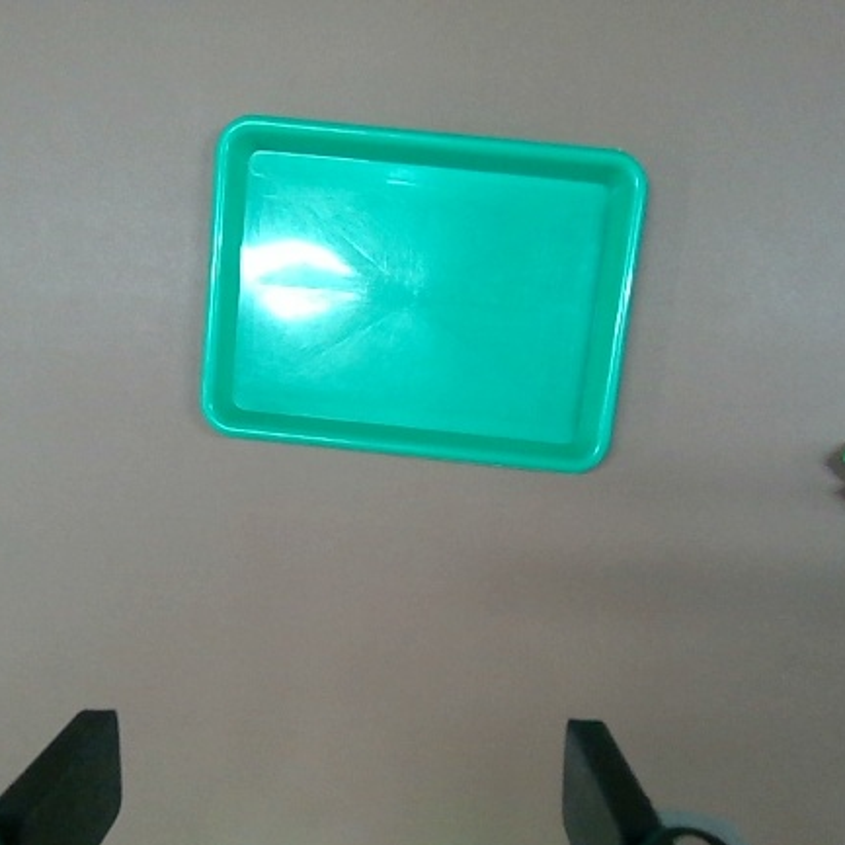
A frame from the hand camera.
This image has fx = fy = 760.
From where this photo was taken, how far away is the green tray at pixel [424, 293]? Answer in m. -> 0.627 m
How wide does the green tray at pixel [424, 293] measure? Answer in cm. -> 33.7 cm
